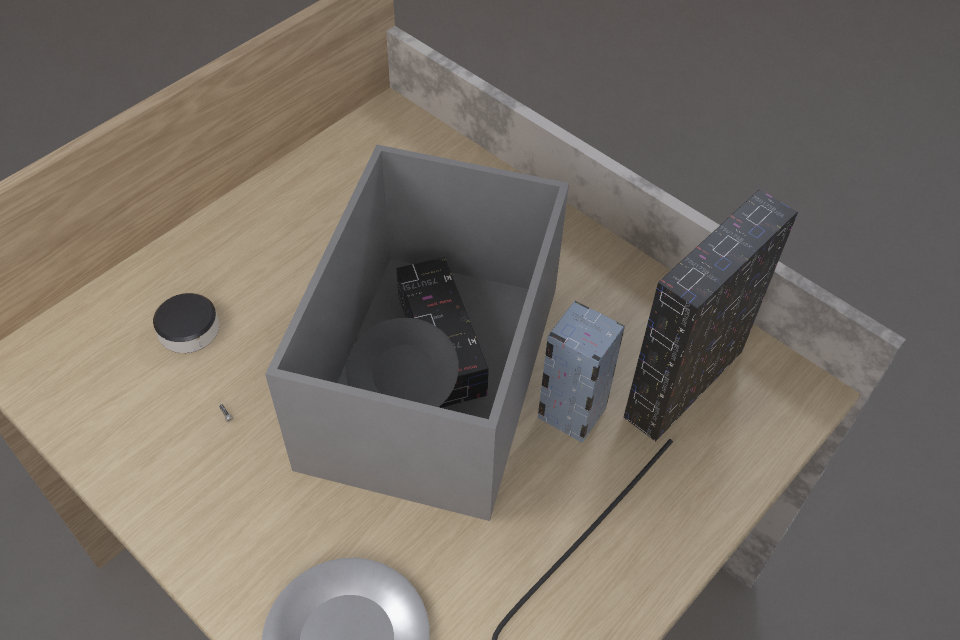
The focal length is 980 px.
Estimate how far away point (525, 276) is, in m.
1.406
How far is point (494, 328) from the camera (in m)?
1.381
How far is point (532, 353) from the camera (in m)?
1.276
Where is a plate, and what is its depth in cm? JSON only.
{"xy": [404, 361], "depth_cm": 125.7}
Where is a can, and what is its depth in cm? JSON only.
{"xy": [186, 323], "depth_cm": 133.7}
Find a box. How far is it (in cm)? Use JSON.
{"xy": [579, 370], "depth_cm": 116.1}
